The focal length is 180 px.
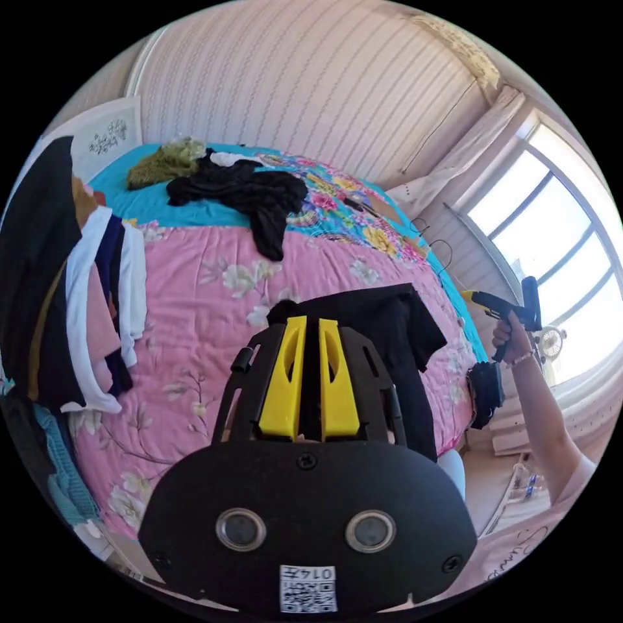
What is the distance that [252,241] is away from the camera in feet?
1.64

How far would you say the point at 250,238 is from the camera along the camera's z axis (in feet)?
1.64

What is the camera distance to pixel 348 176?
125.9cm

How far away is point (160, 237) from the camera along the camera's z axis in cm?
37.8

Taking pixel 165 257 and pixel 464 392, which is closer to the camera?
pixel 165 257

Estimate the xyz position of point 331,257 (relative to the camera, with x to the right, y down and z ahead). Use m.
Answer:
(0.061, -0.210, 0.606)

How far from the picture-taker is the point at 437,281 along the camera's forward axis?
3.011 feet

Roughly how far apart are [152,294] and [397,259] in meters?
0.96

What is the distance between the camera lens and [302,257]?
0.54 meters

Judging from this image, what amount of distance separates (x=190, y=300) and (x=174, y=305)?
3.7 centimetres

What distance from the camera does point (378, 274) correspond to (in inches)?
26.35

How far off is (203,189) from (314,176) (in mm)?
748

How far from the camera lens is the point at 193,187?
1.573ft

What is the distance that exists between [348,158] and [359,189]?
468 millimetres

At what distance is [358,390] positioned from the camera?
7.4 cm

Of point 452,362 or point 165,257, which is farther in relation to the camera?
point 452,362

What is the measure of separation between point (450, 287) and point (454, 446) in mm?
913

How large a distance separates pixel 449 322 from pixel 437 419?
0.52m

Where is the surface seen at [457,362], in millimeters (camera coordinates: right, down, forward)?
(632, 194, 648)

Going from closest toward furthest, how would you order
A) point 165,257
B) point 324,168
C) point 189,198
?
point 165,257
point 189,198
point 324,168

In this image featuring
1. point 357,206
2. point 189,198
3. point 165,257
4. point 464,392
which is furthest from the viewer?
point 357,206

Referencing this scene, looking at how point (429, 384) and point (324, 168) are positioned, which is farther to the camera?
point (324, 168)

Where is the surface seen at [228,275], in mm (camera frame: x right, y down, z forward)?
(-211, -105, 413)
